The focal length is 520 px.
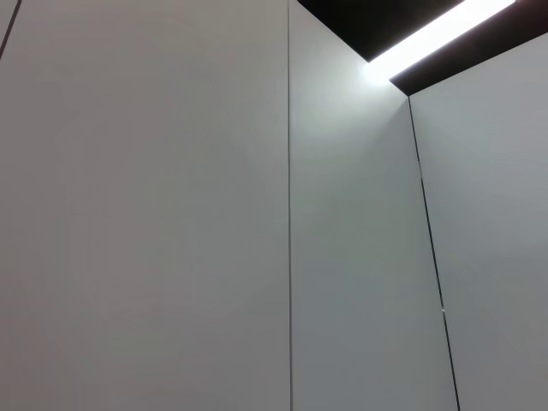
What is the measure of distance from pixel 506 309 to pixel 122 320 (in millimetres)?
715

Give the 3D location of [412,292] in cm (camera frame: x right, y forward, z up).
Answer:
(26.1, 95.0, -15.4)

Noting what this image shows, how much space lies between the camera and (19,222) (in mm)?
462

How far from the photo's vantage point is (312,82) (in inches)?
35.65

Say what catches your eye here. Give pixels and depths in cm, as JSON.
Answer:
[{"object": "ceiling light", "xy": [437, 34], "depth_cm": 280.1}]

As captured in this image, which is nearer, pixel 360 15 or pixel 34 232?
pixel 34 232

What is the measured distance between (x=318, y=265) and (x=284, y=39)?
389 mm

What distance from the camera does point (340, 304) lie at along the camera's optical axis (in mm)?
770

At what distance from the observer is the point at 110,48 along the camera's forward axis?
0.591 metres

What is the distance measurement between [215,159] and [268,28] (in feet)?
1.003

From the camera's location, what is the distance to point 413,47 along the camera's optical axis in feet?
9.562

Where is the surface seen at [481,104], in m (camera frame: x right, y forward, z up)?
(0.440, 1.087, 0.213)

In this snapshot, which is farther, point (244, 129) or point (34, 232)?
point (244, 129)

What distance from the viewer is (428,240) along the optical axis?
1.072m

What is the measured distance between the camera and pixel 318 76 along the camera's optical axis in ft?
3.054

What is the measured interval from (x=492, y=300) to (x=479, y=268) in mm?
68

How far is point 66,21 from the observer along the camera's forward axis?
1.836ft

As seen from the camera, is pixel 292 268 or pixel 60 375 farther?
pixel 292 268
